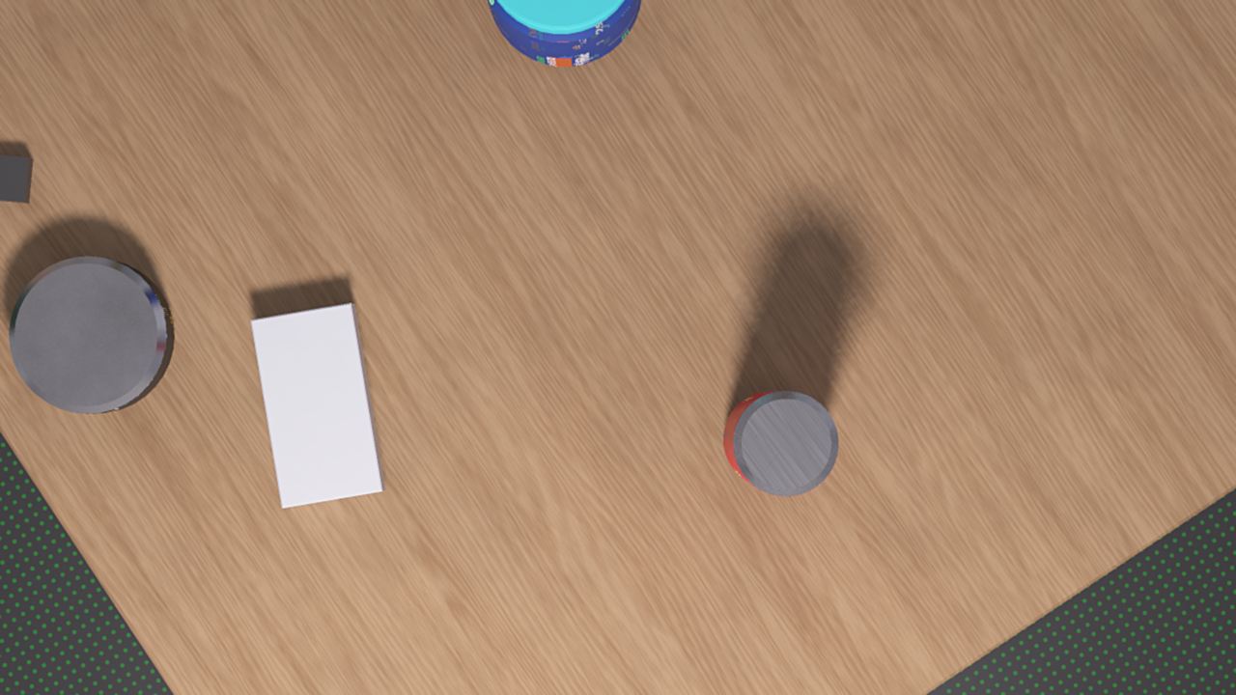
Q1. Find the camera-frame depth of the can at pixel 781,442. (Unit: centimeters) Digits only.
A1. 132

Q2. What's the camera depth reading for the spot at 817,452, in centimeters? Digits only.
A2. 132

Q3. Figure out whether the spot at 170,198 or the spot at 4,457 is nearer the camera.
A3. spot at 170,198

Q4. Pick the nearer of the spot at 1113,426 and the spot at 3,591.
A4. spot at 1113,426

